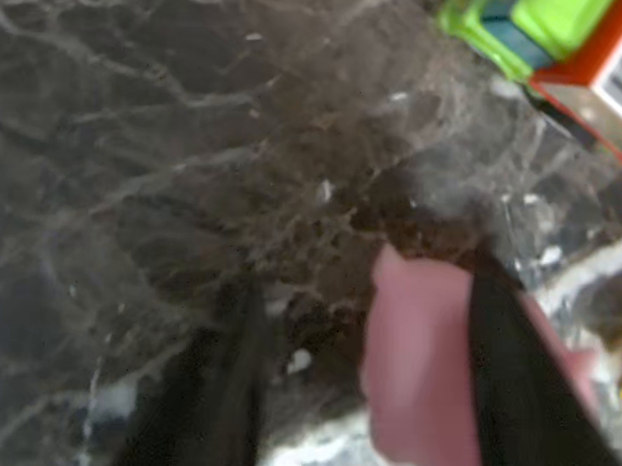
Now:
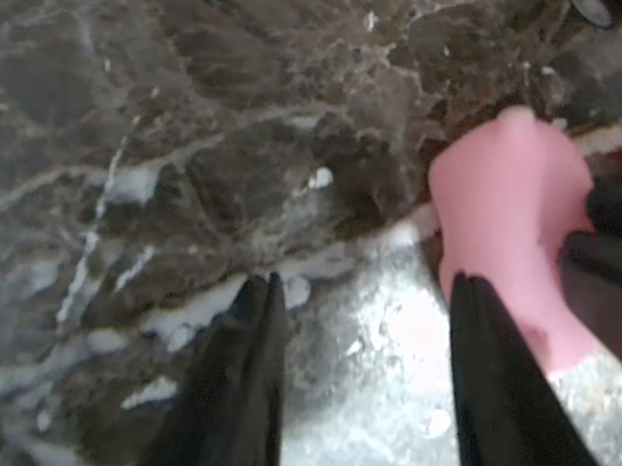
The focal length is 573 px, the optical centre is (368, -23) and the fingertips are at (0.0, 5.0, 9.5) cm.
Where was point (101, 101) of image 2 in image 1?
[72, 327]
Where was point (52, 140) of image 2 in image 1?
[33, 373]
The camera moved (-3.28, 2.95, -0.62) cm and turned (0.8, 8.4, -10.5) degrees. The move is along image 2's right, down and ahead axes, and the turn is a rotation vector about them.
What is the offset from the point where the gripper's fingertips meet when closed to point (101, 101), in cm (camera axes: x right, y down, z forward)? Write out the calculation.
Match in image 1: (72, 327)
Lens distortion: small
With the camera's turn undone = (72, 327) rotated by (-0.8, -8.4, 10.5) degrees = (-116, 300)
Shift in x = -116 - 101 = -217 px
Pixels from centre = -116 - 368 = -484 px
Depth = (focal length × move right - pixels from centre × move ahead) / shift = (573 × (-3.28) - (-484) × (-0.62)) / (-217) = (-1879.44 - 300.08) / (-217) = -2179.52 / (-217) = 10.0 cm
Right of the camera ≈ -4.7 cm
Down from the camera ≈ 2.0 cm
Offset = (right, down, depth) - fingertips = (-4.7, 2.0, 10.0) - (0.0, 5.0, 9.5) = (-4.7, -3.0, 0.5) cm
If I closed now, would that point be between the fingertips? no
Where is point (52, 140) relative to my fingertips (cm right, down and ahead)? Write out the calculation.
Match in image 1: (33, 373)
Lens distortion: small
With the camera's turn undone = (33, 373) rotated by (-0.8, -8.4, 10.5) degrees = (-175, 348)
Shift in x = -175 - 52 = -227 px
Pixels from centre = -175 - 368 = -543 px
Depth = (focal length × move right - pixels from centre × move ahead) / shift = (573 × (-3.28) - (-543) × (-0.62)) / (-227) = (-1879.44 - 336.66) / (-227) = -2216.1 / (-227) = 9.8 cm
Right of the camera ≈ -5.4 cm
Down from the camera ≈ 2.6 cm
Offset = (right, down, depth) - fingertips = (-5.4, 2.6, 9.8) - (0.0, 5.0, 9.5) = (-5.4, -2.4, 0.3) cm
If I closed now, would that point be between the fingertips? no
